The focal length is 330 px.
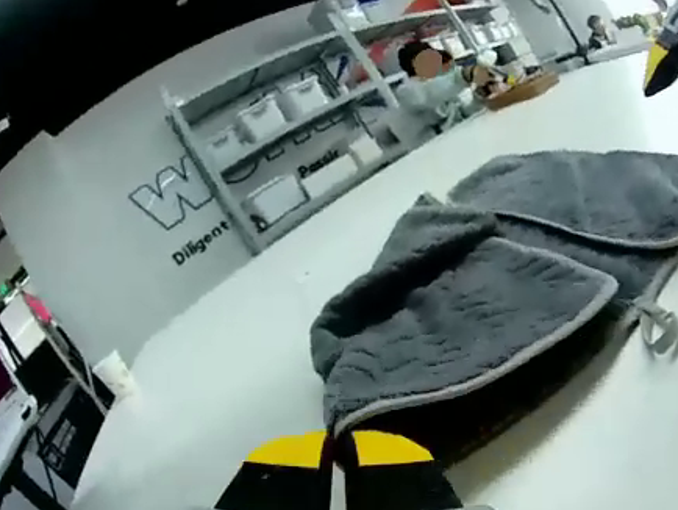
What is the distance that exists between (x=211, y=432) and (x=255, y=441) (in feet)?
0.243

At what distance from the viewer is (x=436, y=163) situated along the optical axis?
2.591 ft

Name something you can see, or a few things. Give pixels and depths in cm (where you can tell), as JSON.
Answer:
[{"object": "cup", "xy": [114, 373], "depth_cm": 50.2}, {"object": "grey towel", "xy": [502, 301], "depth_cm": 18.2}, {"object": "white table", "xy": [644, 488]}]

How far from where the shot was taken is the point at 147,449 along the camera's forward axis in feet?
0.943

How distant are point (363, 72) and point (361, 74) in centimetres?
2.2

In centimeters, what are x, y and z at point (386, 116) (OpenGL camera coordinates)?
(26.7, 78.4, -175.0)

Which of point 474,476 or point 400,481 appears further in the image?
point 474,476

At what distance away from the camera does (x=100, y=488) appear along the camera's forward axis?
246 mm

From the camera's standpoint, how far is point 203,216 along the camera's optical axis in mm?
2533

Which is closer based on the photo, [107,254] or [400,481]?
[400,481]

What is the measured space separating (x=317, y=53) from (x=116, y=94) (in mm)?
1808

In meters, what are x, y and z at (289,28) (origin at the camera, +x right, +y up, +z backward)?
(-0.479, 2.277, -2.742)

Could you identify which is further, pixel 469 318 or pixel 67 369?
pixel 67 369

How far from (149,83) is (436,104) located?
2357 mm

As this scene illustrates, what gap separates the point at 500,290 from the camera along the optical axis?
191 mm

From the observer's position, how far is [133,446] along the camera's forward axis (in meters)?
0.308

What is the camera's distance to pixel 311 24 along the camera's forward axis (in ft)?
8.680

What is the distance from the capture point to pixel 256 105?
2.067 meters
